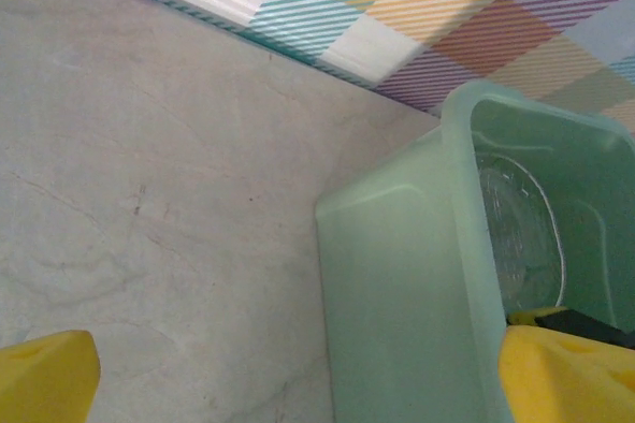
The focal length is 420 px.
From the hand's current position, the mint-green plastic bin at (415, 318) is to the right.
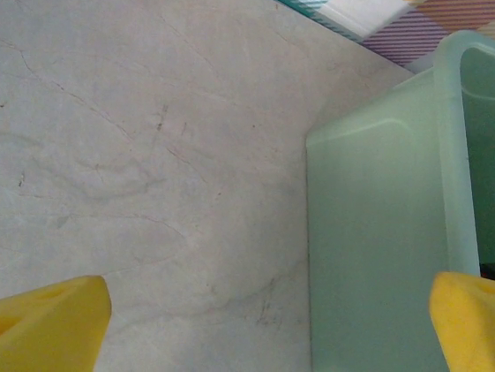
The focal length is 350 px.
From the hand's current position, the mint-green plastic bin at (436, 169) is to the right.
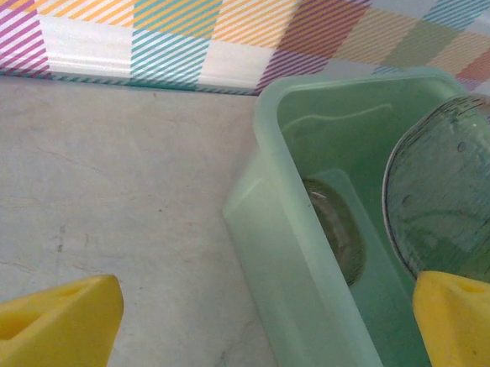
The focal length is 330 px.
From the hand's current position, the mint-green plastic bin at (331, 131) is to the right.
